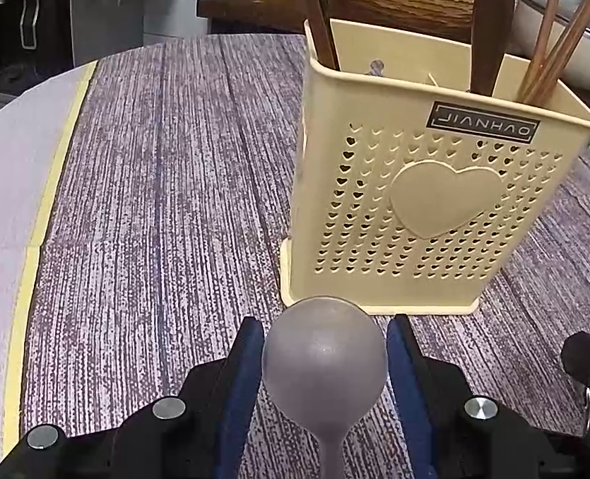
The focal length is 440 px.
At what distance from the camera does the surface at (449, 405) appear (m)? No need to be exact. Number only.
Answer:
0.08
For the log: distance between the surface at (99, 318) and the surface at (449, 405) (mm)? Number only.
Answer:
217
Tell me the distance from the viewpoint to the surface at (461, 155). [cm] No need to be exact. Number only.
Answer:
18
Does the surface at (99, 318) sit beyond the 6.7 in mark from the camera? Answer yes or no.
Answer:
Yes
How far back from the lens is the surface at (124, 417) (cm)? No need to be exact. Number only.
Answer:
20
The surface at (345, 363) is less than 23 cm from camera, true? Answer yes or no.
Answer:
Yes
